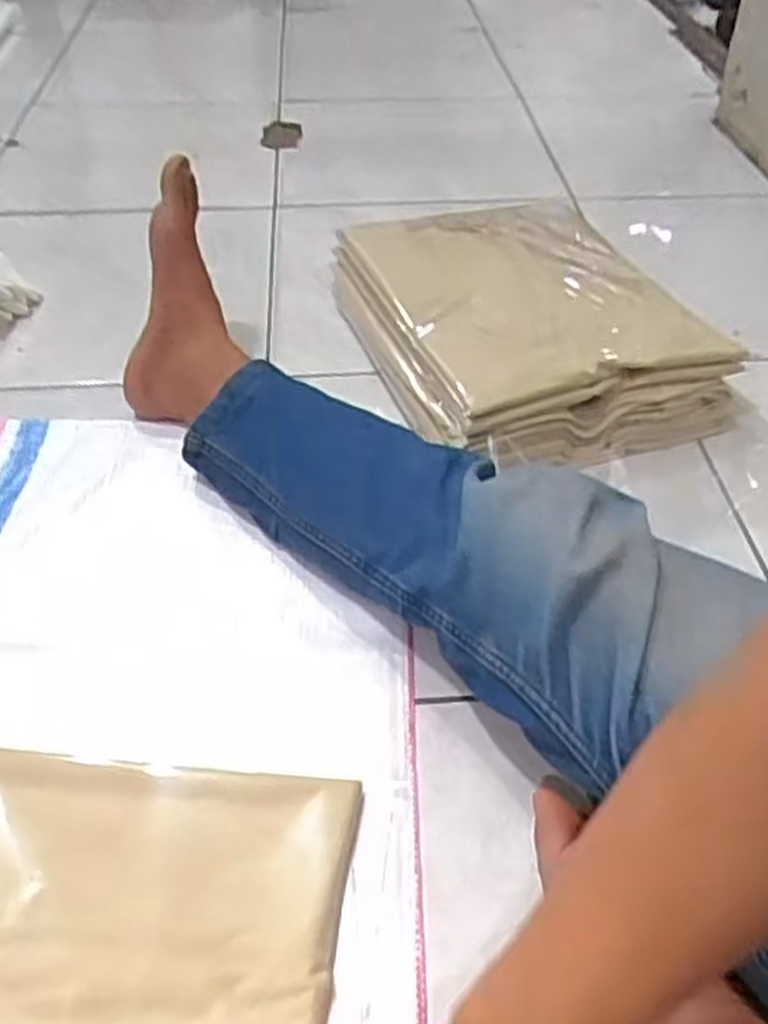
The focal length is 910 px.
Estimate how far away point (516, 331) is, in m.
0.839
